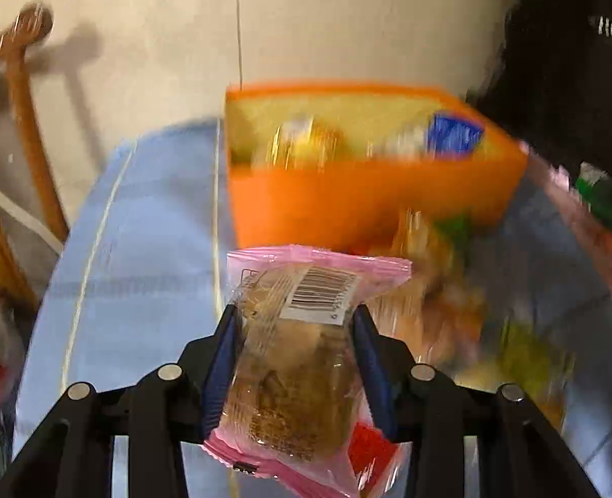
distance from camera to pixel 328,58 (centimeters): 43.4
line length pixel 442,317 to pixel 65,58 (centimeters): 63.2
pixel 65,58 depth estimate (centimeters): 33.0
pixel 265,408 to pixel 284,76 straight line (centimeters): 48.2
measured depth of pixel 151,397 (centimeters): 6.3
pixel 307,51 depth estimate (centimeters): 42.1
closer one (pixel 442,317, pixel 284,76): pixel 442,317
pixel 265,408 camera depth (centimeters): 9.4
